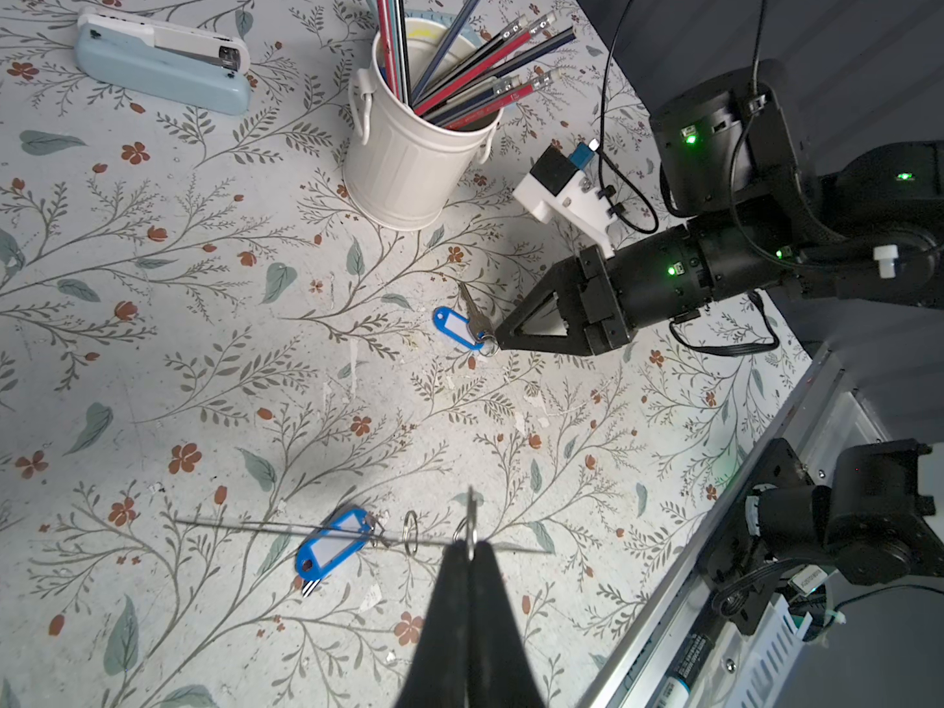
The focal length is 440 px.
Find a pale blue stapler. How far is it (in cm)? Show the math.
Pixel: (187, 65)
Endpoints: (155, 95), (172, 24)
Size in the image = √((172 - 155)² + (95 - 24)²) = 73 px
Physical size ≈ 5.0 cm
Distance from the camera = focal length × physical size / size in the image = 440 × 5.0 / 73 = 30.1 cm
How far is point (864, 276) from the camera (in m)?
0.229
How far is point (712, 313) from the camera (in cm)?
52.4
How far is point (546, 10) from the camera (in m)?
0.598
